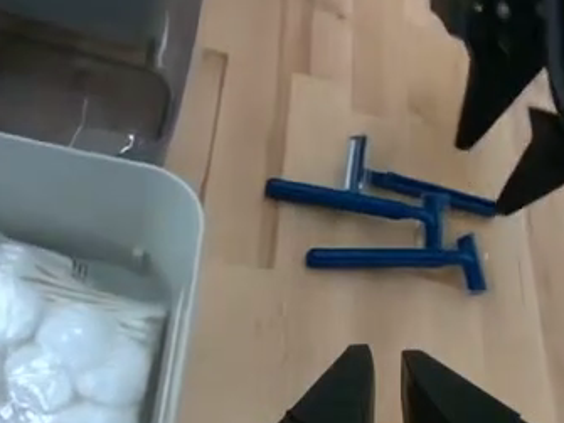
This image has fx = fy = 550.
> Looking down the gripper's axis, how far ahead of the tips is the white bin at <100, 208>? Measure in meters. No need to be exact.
0.13 m from the fingertips.
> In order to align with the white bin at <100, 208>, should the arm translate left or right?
Easy: left.
